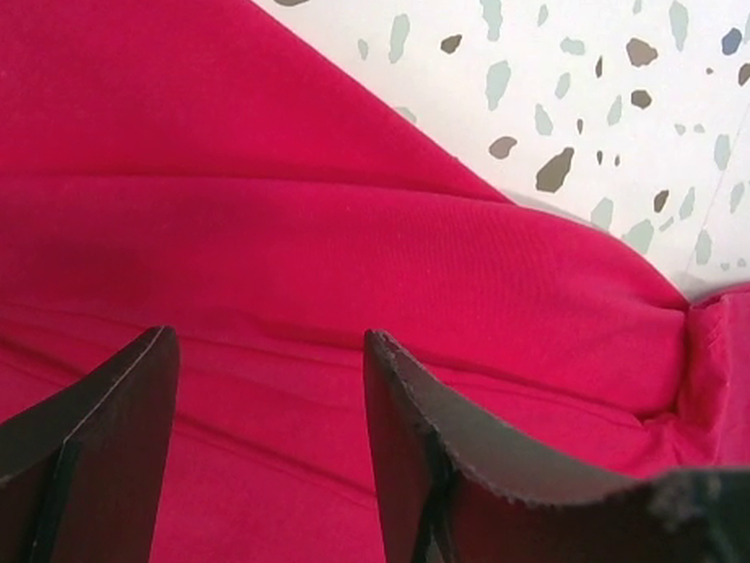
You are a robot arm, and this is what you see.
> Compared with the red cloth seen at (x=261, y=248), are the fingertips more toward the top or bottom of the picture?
The fingertips are nearer the bottom of the picture than the red cloth seen at (x=261, y=248).
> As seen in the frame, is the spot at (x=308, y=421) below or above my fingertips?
In the frame, the spot at (x=308, y=421) is below the fingertips.
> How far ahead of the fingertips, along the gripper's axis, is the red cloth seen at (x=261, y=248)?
The red cloth seen at (x=261, y=248): 0.060 metres.
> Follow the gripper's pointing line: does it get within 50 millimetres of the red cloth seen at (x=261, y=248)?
yes
